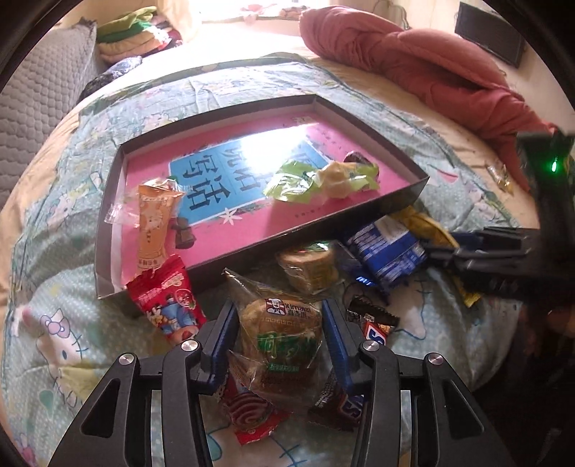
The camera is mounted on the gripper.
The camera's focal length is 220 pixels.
Which has more distance from the camera: the red packet at pixel [169, 305] or the green-wrapped pastry at pixel [323, 180]?
(A) the green-wrapped pastry
(B) the red packet
Answer: (A) the green-wrapped pastry
How much distance separates the camera from the blue pack at pixel [388, 252]?
(A) 4.1 in
(B) 8.4 in
(C) 12.0 in
(D) 5.8 in
Answer: (D) 5.8 in
Judging by depth only, is the shallow dark box at pixel [406, 201] nearer to the viewer than the orange packet at pixel [155, 223]?
(A) Yes
(B) No
Answer: (B) No
Tell which is farther away: the point at [243, 175] or the point at [118, 285].
(A) the point at [118, 285]
(B) the point at [243, 175]
Answer: (B) the point at [243, 175]
Which object, the point at [250, 149] or the point at [355, 163], has more distance to the camera?
(A) the point at [250, 149]
(B) the point at [355, 163]
Answer: (A) the point at [250, 149]
How far off is the point at [198, 234] from whoever took this picture?
(A) 6.7 in
(B) 3.4 in
Answer: (A) 6.7 in
Give me the range from the camera to the point at [182, 269].
(A) 7.7 in
(B) 13.1 in
(C) 4.5 in
Answer: (C) 4.5 in
